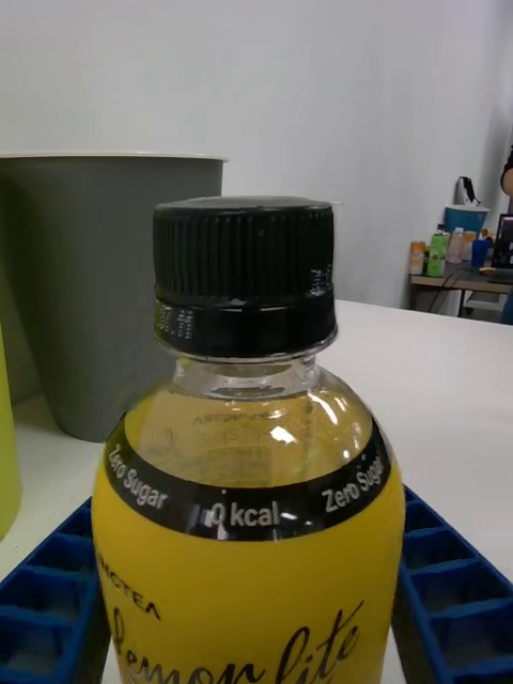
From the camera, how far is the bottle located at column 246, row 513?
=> 3.0 inches
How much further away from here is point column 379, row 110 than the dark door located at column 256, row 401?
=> dark door not found
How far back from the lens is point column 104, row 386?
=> 13.3 inches
